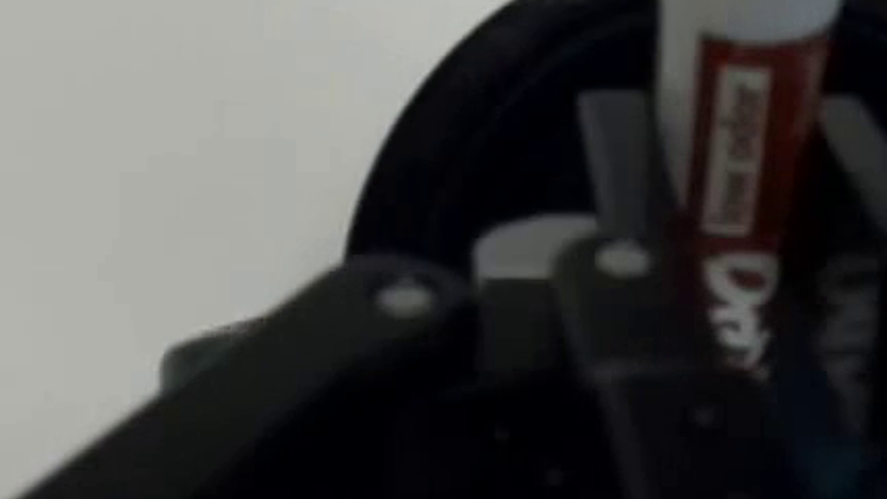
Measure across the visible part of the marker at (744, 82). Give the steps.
Actual size ≈ 1.6 cm
Endpoints: (658, 67), (817, 95)
Size in pixels = √((817 − 658)² + (95 − 67)²) = 161 px
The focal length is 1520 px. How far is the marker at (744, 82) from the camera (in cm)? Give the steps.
Depth = focal length × actual size ÷ size in pixels = 1520 × 1.6 ÷ 161 = 15.1 cm
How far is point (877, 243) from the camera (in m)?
0.13
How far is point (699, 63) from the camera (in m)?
0.15
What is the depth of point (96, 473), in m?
0.10
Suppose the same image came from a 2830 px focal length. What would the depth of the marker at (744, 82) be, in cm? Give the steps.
Depth = focal length × actual size ÷ size in pixels = 2830 × 1.6 ÷ 161 = 28.1 cm
